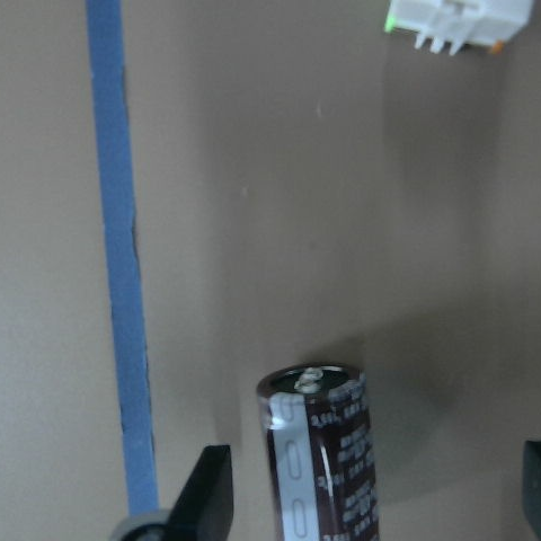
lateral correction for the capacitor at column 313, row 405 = left
